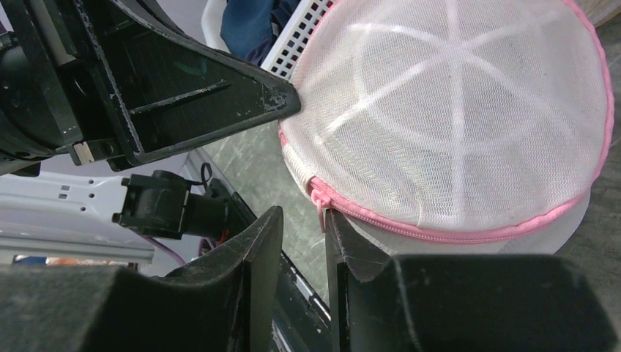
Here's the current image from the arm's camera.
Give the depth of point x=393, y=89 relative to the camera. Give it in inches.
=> 5.4 inches
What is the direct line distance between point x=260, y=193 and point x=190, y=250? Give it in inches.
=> 8.6 inches
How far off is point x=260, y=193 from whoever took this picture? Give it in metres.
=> 0.462 metres
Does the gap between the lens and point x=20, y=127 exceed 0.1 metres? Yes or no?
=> yes
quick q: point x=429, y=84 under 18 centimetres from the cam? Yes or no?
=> yes
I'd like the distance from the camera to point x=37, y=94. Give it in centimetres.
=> 14.9 centimetres
